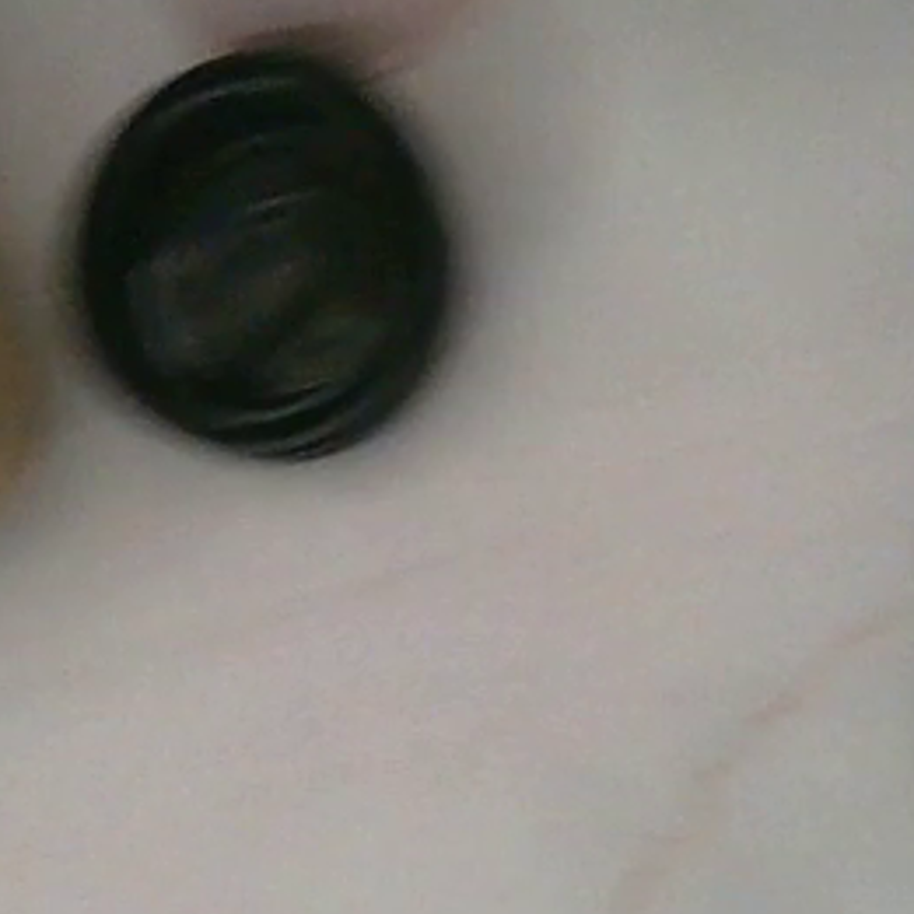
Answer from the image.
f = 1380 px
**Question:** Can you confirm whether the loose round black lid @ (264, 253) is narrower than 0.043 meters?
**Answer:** No

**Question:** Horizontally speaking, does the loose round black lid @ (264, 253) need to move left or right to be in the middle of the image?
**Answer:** Right

